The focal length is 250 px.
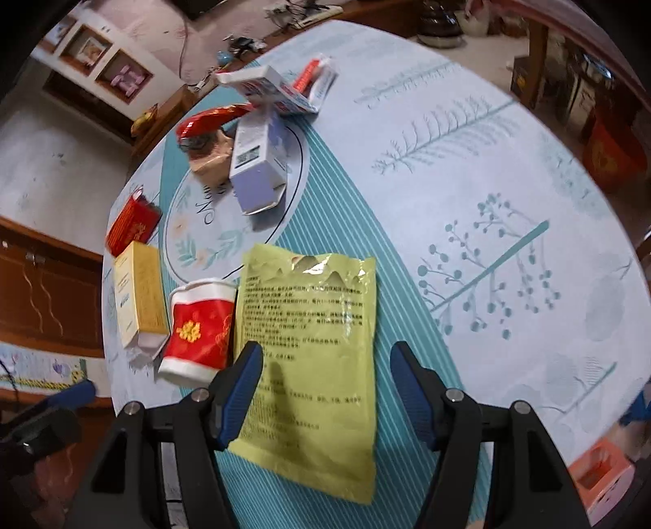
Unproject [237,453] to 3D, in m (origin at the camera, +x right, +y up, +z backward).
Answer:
(-0.064, -0.124, -0.139)

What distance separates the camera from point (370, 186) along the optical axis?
0.164 metres

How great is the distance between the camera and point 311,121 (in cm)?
20.2

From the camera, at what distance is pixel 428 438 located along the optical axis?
0.210 ft

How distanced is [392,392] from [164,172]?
1.367ft

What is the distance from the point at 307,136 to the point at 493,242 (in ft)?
0.577

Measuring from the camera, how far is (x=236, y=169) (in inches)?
6.74

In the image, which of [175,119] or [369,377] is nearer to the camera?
[369,377]

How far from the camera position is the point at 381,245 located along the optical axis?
0.500 feet

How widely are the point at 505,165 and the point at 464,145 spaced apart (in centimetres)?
3.5

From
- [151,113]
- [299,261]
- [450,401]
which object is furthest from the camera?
[151,113]

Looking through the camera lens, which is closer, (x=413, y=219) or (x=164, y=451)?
(x=413, y=219)

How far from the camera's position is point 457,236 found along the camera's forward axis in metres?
0.135

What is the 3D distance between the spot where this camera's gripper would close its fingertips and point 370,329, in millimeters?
25

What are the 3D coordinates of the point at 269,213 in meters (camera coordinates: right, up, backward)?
(-0.046, 0.054, -0.193)

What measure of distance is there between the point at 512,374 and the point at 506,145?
16.0 cm

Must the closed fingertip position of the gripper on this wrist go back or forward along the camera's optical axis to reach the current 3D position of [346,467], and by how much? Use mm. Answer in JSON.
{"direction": "back", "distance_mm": 22}

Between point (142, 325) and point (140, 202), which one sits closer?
point (142, 325)

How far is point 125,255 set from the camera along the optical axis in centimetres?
21.6

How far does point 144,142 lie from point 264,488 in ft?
5.513

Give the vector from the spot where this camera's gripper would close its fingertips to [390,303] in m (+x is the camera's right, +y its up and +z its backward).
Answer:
(0.037, 0.023, -0.013)

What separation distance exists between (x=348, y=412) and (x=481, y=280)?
0.104 metres

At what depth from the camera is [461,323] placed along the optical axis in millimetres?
125

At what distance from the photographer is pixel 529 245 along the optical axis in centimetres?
11.5

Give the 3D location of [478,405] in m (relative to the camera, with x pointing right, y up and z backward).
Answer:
(0.052, -0.043, -0.065)

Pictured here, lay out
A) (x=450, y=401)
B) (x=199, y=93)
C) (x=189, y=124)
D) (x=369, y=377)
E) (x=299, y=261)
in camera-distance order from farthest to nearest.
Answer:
(x=199, y=93) > (x=189, y=124) > (x=299, y=261) > (x=369, y=377) > (x=450, y=401)

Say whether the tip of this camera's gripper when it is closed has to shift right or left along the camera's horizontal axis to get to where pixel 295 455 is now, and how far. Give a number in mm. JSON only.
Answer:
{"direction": "left", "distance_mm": 19}
